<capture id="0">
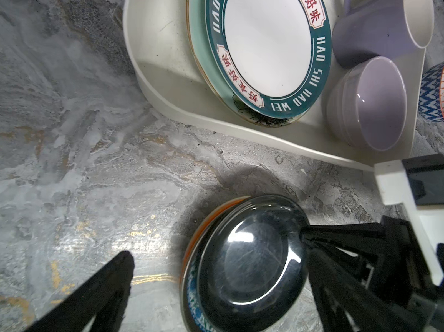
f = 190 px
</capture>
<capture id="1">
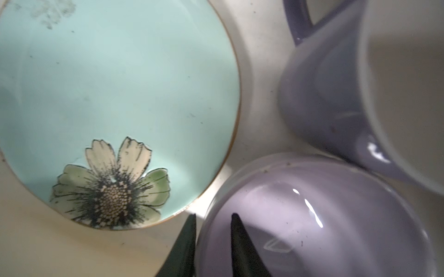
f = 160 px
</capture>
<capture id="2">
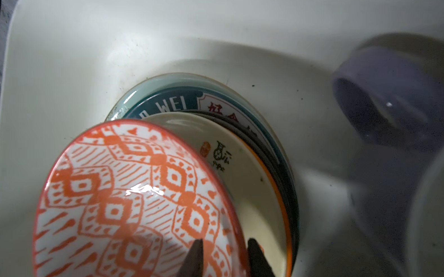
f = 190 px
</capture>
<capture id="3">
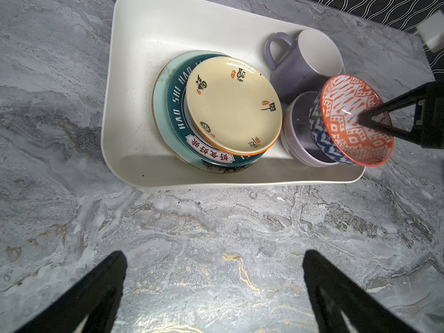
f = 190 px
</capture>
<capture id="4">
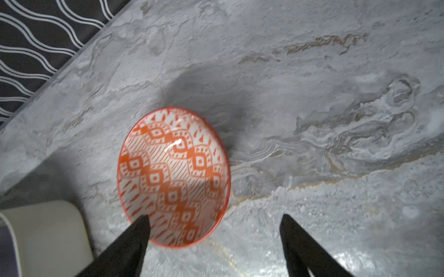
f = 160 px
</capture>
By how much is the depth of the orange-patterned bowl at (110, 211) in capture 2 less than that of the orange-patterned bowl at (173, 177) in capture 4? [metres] 0.060 meters
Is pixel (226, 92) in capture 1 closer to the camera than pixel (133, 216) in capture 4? yes
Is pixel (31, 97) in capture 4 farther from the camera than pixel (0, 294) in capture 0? yes
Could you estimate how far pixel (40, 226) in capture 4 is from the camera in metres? approximately 0.188 meters
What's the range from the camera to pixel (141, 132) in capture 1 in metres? approximately 0.129 meters
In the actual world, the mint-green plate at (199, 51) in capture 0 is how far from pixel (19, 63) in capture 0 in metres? approximately 0.144 meters
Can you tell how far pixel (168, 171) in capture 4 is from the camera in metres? approximately 0.189 meters
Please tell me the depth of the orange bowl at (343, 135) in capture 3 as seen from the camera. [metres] approximately 0.297 meters
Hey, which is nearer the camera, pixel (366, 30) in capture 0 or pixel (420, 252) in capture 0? pixel (420, 252) in capture 0
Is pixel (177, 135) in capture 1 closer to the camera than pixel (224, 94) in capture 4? yes
